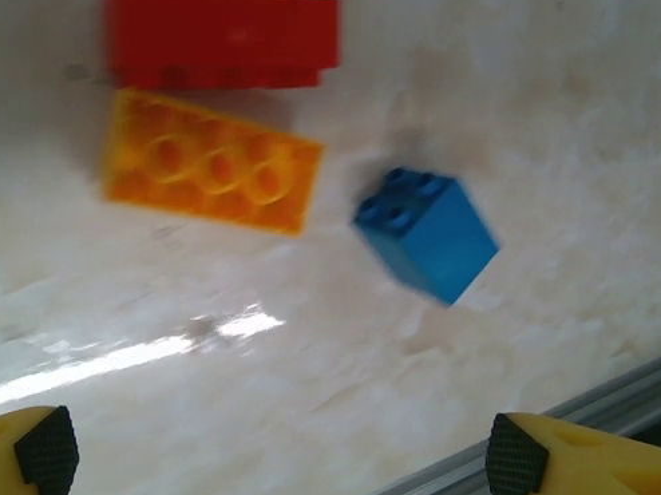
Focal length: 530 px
The small blue brick at 427,233 — how wide is it in reality?
4.8 cm.
Tell me the width of the orange brick at 213,179 in the real world.
3.0 cm.
Of the red brick at 220,36 and the small blue brick at 427,233, which one is farther from the camera?
The small blue brick.
